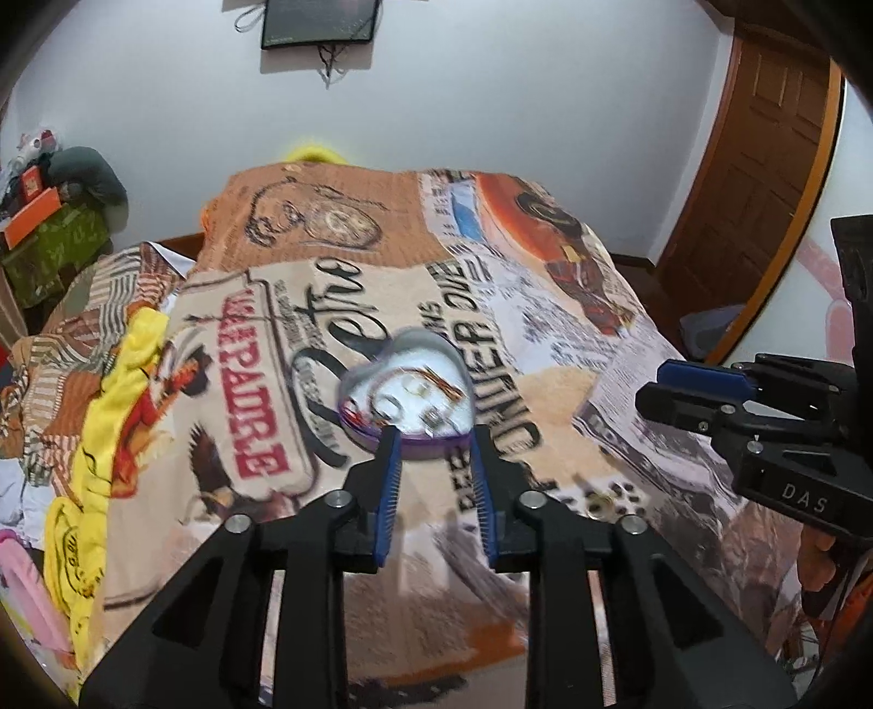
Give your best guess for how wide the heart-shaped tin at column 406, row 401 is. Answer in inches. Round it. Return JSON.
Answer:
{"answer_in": 4}
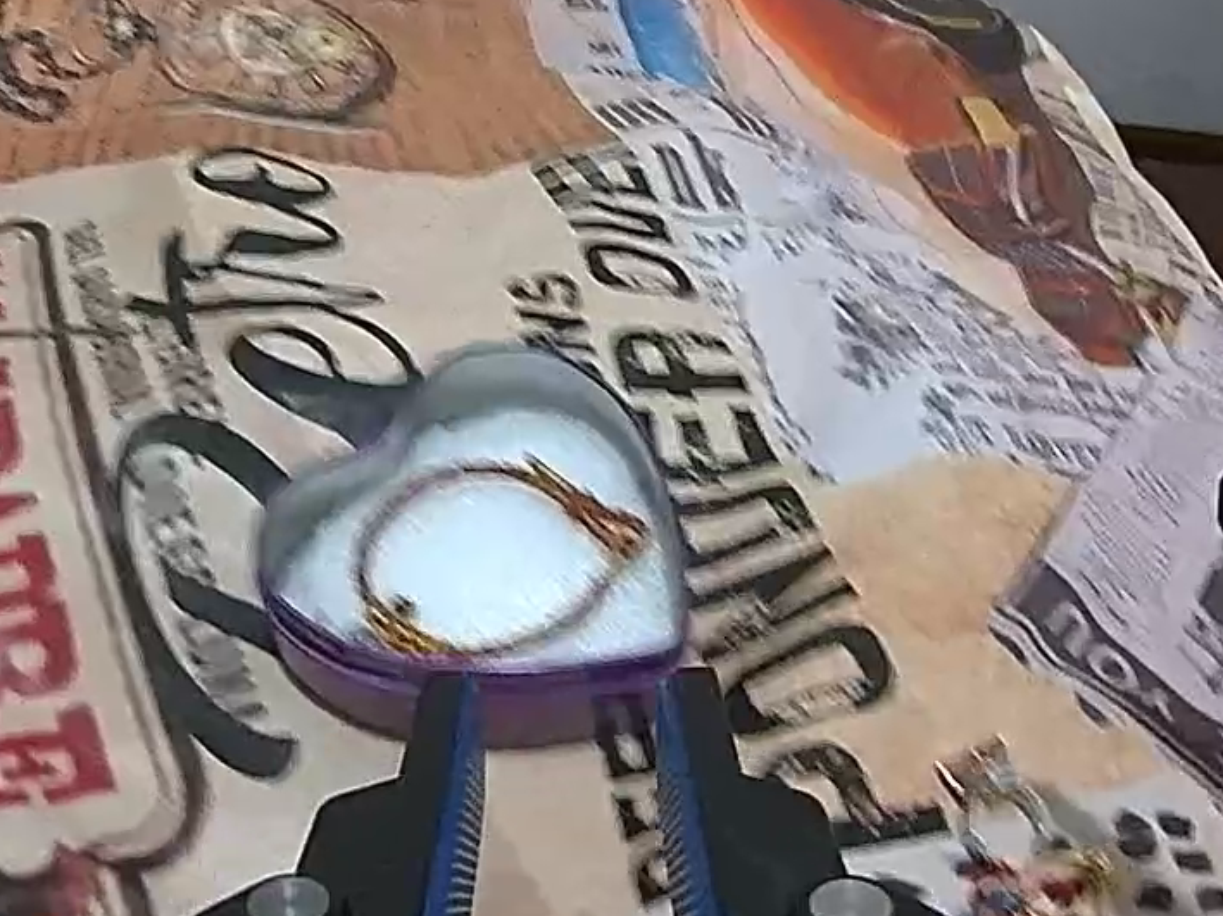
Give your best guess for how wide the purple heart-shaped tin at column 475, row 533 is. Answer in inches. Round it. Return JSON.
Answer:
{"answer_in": 4}
